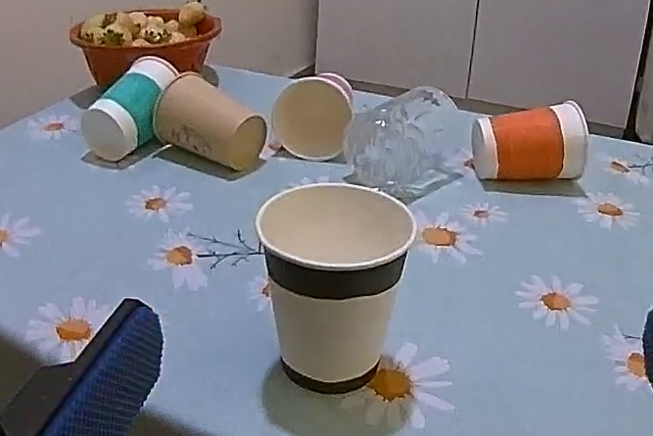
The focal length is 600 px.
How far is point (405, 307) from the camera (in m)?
0.364
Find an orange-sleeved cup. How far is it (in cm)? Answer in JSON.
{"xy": [533, 141], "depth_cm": 50.8}
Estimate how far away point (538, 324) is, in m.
0.355
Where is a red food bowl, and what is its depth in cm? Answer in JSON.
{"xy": [109, 62], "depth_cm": 59.7}
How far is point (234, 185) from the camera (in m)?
0.489
